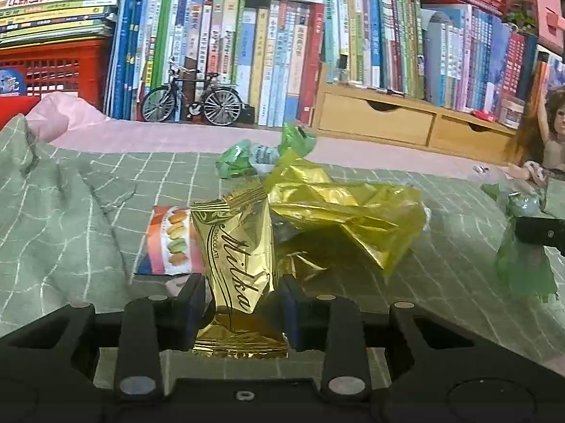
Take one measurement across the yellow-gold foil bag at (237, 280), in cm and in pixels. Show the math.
Real size ≈ 6.9 cm
Edge pixels: (235, 191), (240, 356)
Size in the image = sqrt((240 - 235)^2 + (356 - 191)^2) = 165 px
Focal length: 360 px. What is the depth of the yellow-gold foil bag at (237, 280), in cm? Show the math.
Depth = focal length * real size / size in the image = 360 * 6.9 / 165 = 15.1 cm
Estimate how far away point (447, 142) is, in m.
0.633
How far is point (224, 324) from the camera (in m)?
0.132
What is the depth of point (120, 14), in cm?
49.4
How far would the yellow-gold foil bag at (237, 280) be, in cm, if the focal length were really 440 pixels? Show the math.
Depth = focal length * real size / size in the image = 440 * 6.9 / 165 = 18.4 cm
